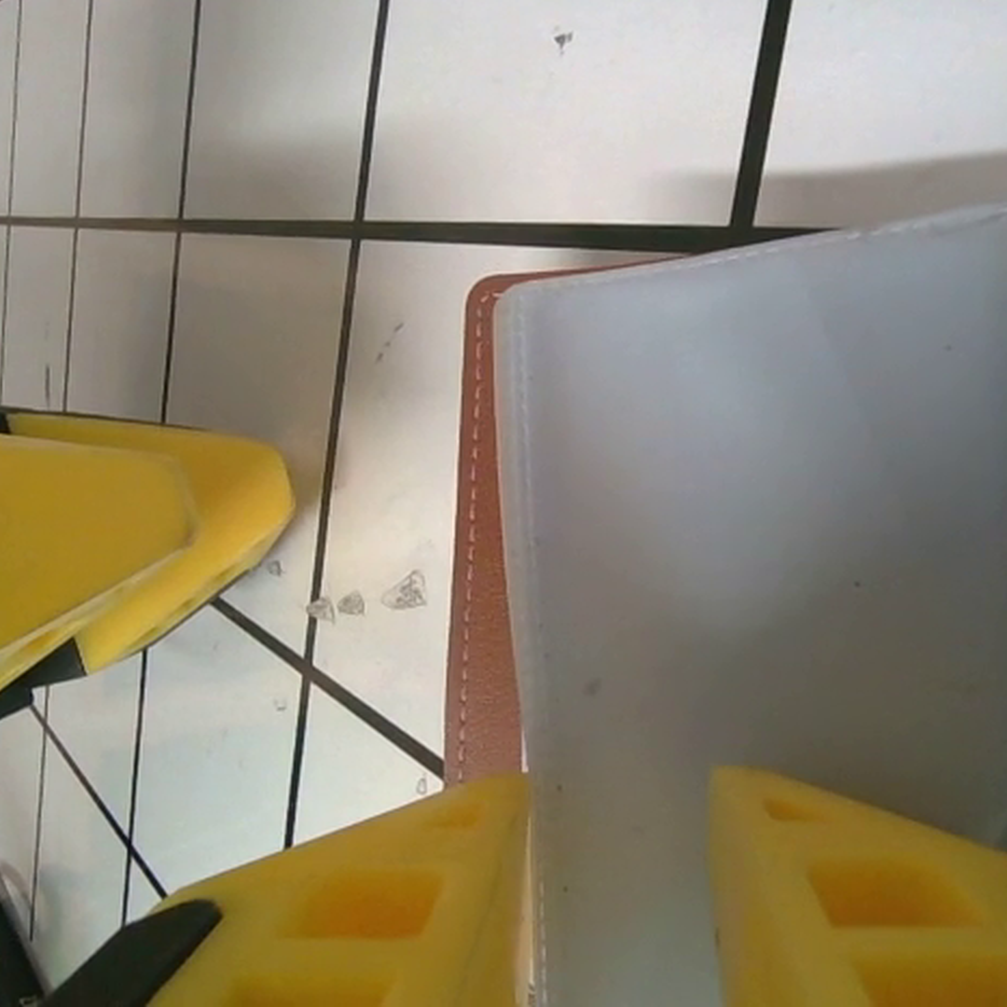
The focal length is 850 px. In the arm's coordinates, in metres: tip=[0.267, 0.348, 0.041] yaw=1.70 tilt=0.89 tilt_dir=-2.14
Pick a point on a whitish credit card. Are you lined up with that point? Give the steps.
Whitish credit card: at (757, 533)
Going straight down, the gripper lands at: (637, 808)
Error right in the image ~ 0.013 m
Error up in the image ~ 0.031 m
Image right, in the arm's axes = (cos(yaw), sin(yaw)) = (cos(1.70), sin(1.70)) = (-0.129, 0.992)
Image up, in the arm's axes = (-sin(yaw), cos(yaw)) = (-0.992, -0.129)
Move = error right * image right + error up * image up = 0.013 * (-0.129, 0.992) + 0.031 * (-0.992, -0.129) = (-0.032, 0.009) m
Target = tip + move = (0.267, 0.348) + (-0.032, 0.009) = (0.235, 0.357) m
Length of the move = sqrt((-0.032)**2 + 0.009**2) = 0.033 m
Lined up (within 0.02 m)? 0.033 >= 0.02, so no
